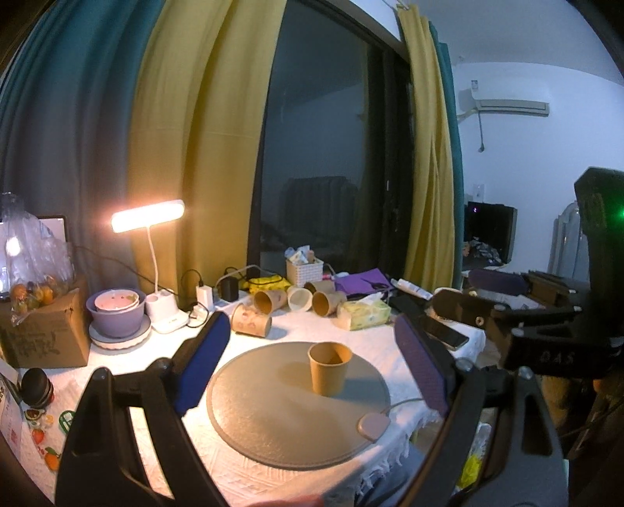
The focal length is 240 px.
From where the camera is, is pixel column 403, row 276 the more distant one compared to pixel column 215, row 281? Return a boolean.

true

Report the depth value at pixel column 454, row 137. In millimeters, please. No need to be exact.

1140

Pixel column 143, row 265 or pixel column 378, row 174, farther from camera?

pixel column 378, row 174

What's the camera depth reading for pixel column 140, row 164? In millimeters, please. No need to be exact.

420

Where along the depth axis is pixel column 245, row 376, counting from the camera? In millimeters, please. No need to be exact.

392

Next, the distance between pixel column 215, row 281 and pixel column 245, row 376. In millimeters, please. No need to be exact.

349

